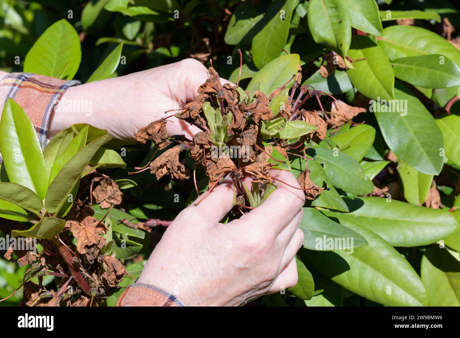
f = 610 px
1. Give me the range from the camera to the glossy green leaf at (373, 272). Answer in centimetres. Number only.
48.2
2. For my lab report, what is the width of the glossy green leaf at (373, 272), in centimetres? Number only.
4.7
